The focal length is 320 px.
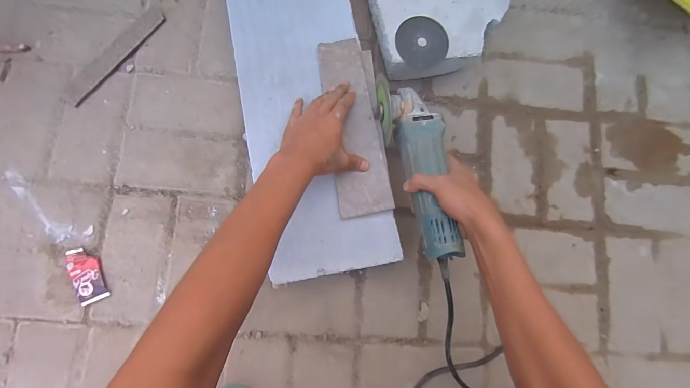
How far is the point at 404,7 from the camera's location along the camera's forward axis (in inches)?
20.67

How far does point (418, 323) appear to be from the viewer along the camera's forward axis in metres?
0.535

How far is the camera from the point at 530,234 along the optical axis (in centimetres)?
57.4

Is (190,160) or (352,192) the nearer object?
(352,192)

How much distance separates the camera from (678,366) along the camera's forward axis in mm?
546

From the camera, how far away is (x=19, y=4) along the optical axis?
54.1 cm

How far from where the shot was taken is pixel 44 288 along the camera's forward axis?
0.495 metres

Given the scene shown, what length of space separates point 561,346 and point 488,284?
86 mm

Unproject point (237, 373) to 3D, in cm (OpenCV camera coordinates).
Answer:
(-16.8, 28.0, 50.6)

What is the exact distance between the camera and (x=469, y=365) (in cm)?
52.1

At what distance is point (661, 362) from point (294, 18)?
0.832 m

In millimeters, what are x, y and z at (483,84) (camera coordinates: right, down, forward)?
(260, -206, 605)

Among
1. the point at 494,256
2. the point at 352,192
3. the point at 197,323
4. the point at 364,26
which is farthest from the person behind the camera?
the point at 364,26

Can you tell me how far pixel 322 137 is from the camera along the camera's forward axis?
406 millimetres

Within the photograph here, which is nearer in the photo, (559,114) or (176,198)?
(176,198)

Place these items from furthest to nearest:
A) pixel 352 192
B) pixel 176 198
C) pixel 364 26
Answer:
pixel 364 26 > pixel 176 198 > pixel 352 192

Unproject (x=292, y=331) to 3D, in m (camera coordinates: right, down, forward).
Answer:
(-0.085, 0.222, 0.523)

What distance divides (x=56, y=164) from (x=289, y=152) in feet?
1.407

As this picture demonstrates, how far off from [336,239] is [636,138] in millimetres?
600

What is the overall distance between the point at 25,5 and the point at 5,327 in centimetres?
52.0

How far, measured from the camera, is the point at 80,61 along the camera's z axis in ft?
1.794

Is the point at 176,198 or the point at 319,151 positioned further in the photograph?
the point at 176,198

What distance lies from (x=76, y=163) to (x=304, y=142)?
0.410 meters
